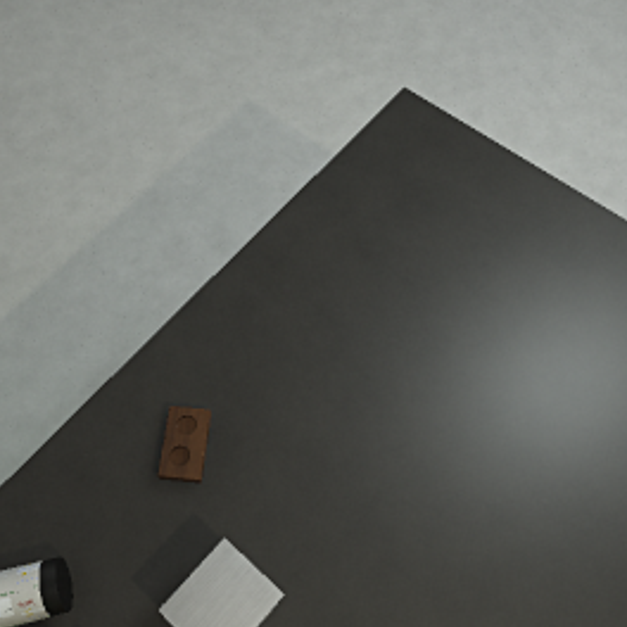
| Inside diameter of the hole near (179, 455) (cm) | 2.1 |
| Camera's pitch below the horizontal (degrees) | 62 |
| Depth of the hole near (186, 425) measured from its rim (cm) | 0.6 |
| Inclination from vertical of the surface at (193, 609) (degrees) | 90 |
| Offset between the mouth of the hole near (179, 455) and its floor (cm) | 0.7 |
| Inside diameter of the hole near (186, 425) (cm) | 2.1 |
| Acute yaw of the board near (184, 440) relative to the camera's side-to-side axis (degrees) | 86 |
